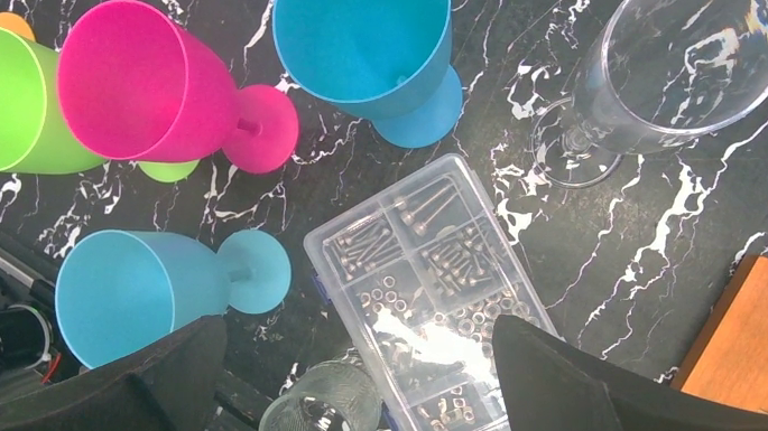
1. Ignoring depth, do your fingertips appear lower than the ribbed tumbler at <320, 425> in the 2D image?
Nope
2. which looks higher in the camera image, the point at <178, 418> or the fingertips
The fingertips
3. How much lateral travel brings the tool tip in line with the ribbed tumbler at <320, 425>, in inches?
1.3 left
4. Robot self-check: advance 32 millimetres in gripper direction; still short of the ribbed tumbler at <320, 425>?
Yep
